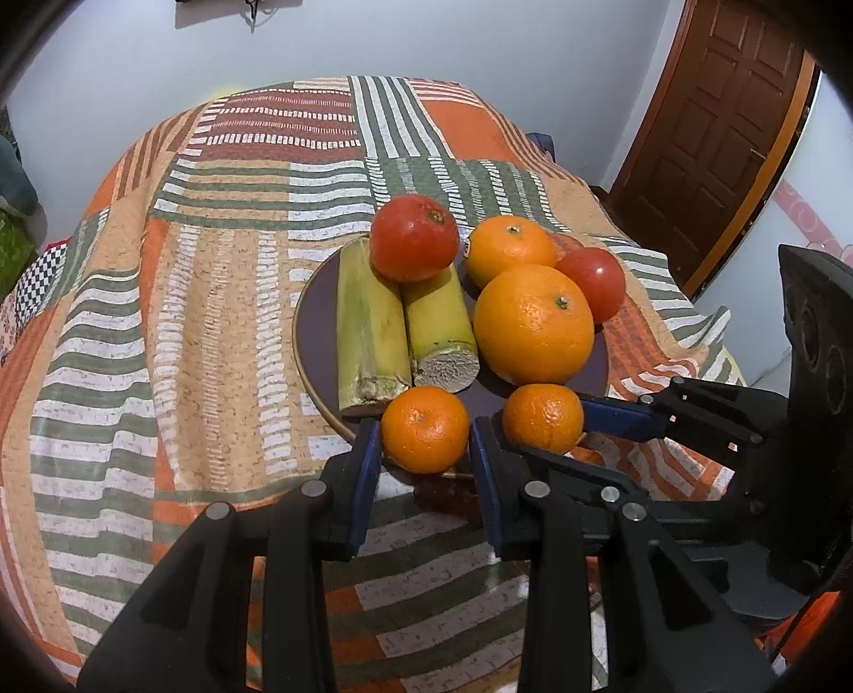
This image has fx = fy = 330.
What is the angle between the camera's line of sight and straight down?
34 deg
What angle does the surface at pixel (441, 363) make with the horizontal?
73 deg
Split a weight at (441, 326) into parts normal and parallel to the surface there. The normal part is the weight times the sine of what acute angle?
78 deg
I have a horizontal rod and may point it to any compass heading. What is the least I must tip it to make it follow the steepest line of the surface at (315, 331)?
7 deg
